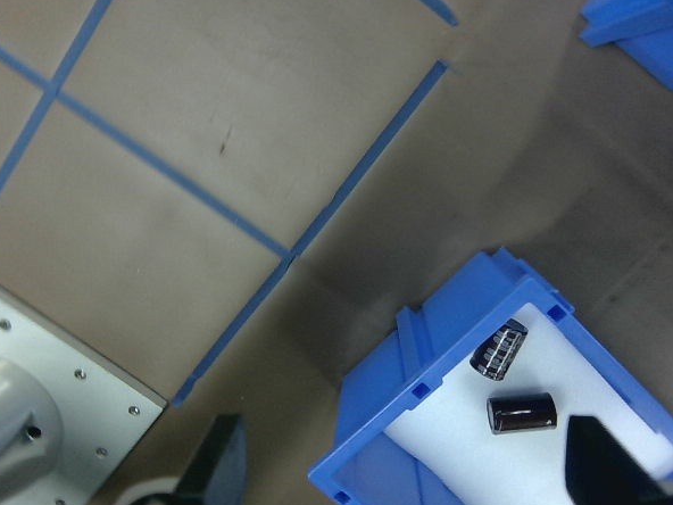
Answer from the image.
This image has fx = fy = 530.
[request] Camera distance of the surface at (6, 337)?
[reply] The surface at (6, 337) sits about 49.4 centimeters away.
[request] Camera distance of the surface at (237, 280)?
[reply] The surface at (237, 280) sits about 46.9 centimeters away.
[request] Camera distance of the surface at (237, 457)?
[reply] The surface at (237, 457) sits about 13.7 centimeters away.
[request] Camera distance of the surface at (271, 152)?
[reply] The surface at (271, 152) sits about 43.9 centimeters away.
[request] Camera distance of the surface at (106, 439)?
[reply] The surface at (106, 439) sits about 51.5 centimeters away.
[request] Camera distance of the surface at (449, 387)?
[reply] The surface at (449, 387) sits about 45.4 centimeters away.
